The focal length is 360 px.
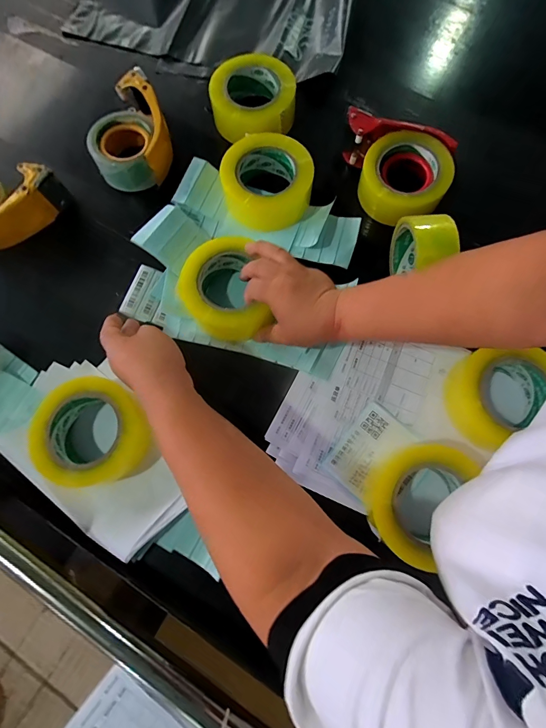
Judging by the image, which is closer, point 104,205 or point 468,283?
point 468,283

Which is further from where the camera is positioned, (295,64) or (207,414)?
(295,64)

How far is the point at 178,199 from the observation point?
1.754 feet

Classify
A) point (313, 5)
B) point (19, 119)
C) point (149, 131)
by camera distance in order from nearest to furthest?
1. point (149, 131)
2. point (19, 119)
3. point (313, 5)

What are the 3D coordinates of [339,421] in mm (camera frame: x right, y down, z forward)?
(85, 74, 456)

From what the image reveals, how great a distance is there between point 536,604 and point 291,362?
34.1 centimetres

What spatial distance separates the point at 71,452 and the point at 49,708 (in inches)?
10.13

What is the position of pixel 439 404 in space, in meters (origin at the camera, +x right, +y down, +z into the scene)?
(0.213, 0.052, 0.459)

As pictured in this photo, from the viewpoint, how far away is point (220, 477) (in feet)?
0.979

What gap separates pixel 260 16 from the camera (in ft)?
2.245

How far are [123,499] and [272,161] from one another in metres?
0.521

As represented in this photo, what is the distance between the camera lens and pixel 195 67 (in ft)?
2.067

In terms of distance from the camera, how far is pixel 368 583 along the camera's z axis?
0.233 meters

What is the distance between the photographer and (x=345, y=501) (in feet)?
1.432

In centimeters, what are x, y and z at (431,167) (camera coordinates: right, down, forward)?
(23.7, -29.5, 53.6)

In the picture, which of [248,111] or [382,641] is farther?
[248,111]

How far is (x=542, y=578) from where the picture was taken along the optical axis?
0.607 feet

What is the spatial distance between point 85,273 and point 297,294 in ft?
1.105

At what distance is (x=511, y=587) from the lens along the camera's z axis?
0.194 meters

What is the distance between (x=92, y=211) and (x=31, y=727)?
24.98 inches

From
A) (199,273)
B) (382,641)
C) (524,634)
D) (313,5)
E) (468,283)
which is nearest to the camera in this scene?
(524,634)

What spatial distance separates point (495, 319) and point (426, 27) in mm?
788

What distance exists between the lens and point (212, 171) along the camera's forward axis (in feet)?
1.804
